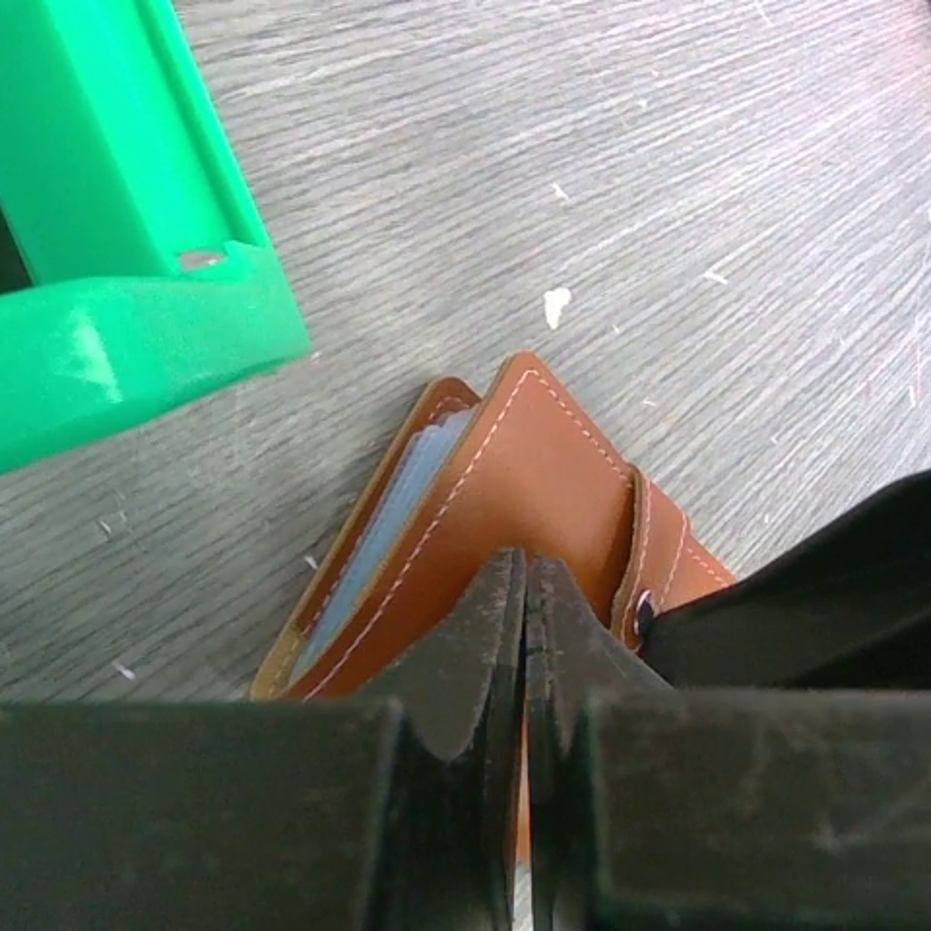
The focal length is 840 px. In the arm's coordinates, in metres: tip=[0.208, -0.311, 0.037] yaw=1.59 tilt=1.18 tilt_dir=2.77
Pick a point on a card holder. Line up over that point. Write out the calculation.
Card holder: pixel (532, 485)
Going straight down, the gripper lands at: (521, 571)
Error right in the image ≈ 0.003 m
Error up in the image ≈ 0.015 m
Image right, in the arm's axes = (cos(yaw), sin(yaw)) = (cos(1.59), sin(1.59)) = (-0.019, 1.000)
Image up, in the arm's axes = (-sin(yaw), cos(yaw)) = (-1.000, -0.019)
Move = error right * image right + error up * image up = 0.003 * (-0.019, 1.000) + 0.015 * (-1.000, -0.019) = (-0.015, 0.003) m
Target = tip + move = (0.208, -0.311) + (-0.015, 0.003) = (0.193, -0.308) m
Length of the move = sqrt((-0.015)^2 + 0.003^2) = 0.015 m
Lined up to begin with (within 0.02 m)? 0.015 < 0.02, so yes
